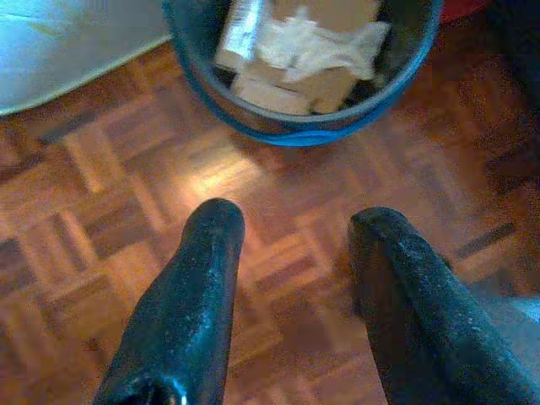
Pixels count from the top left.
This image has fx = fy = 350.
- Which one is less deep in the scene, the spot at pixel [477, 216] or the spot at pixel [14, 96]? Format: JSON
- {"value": "spot at pixel [14, 96]"}
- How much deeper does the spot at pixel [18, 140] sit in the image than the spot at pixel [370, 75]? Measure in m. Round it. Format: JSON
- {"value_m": 0.16}
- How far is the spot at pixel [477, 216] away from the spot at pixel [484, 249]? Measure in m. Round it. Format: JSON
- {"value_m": 0.06}
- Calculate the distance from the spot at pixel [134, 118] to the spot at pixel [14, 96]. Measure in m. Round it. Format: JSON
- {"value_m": 0.18}
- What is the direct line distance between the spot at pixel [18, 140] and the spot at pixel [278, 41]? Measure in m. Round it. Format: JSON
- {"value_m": 0.51}
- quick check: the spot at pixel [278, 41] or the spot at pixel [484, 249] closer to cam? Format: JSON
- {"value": "spot at pixel [278, 41]"}
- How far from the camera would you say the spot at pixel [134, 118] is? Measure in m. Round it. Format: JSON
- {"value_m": 0.62}
